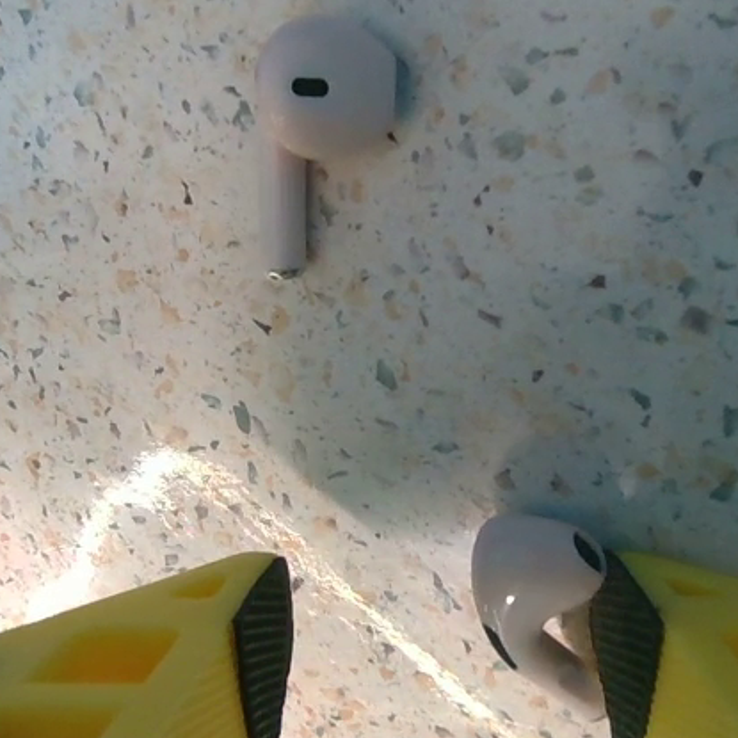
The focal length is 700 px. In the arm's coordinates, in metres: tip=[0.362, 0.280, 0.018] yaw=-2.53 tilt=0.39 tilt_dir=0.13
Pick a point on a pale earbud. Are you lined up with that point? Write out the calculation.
Pale earbud: at (537, 568)
Where the gripper would land: (459, 554)
Gap right in the picture ~ 0.014 m
Gap up in the picture ~ 0.007 m, after correcting for the viewing angle (in raw pixels, the point is below the landing spot)
Picture right, in the arm's axes = (cos(yaw), sin(yaw)) = (cos(-2.53), sin(-2.53)) = (-0.819, -0.574)
Picture up, in the arm's axes = (-sin(yaw), cos(yaw)) = (0.574, -0.819)
Move = gap right * picture right + gap up * picture up = 0.014 * (-0.819, -0.574) + 0.007 * (0.574, -0.819) = (-0.007, -0.014) m
Goal = tip + move = (0.362, 0.280) + (-0.007, -0.014) = (0.355, 0.266) m
Distance to move = sqrt((-0.007)**2 + (-0.014)**2) = 0.016 m
Lined up (within 0.02 m)? 0.016 < 0.02, so yes
